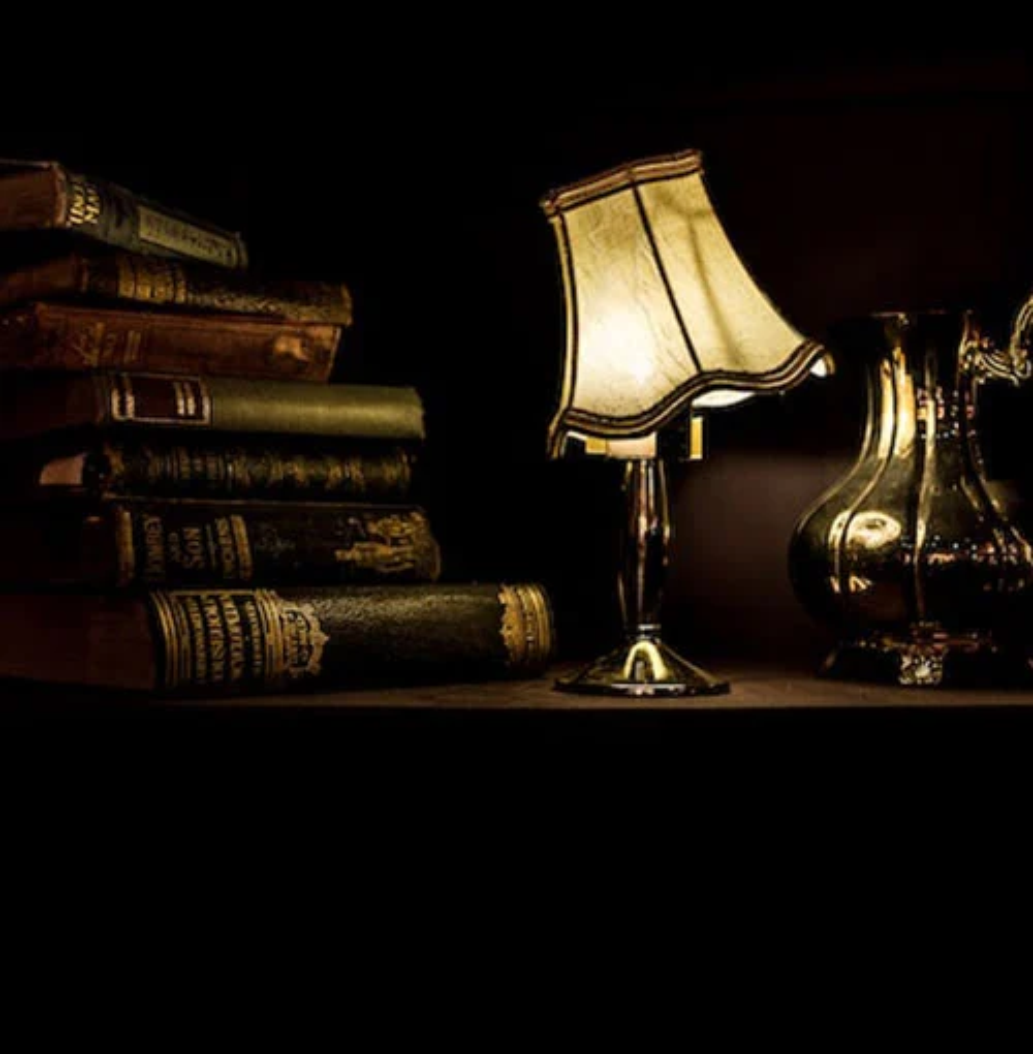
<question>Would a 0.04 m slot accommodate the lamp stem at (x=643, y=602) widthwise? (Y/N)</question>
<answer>Y</answer>
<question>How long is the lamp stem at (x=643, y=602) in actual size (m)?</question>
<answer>0.14 m</answer>
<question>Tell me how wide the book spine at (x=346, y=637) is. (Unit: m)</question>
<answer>0.05 m</answer>
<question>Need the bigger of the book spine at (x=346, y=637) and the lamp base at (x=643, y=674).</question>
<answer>The book spine</answer>
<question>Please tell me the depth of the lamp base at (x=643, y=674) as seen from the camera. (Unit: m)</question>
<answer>1.46 m</answer>
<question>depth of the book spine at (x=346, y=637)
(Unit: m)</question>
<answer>1.44 m</answer>
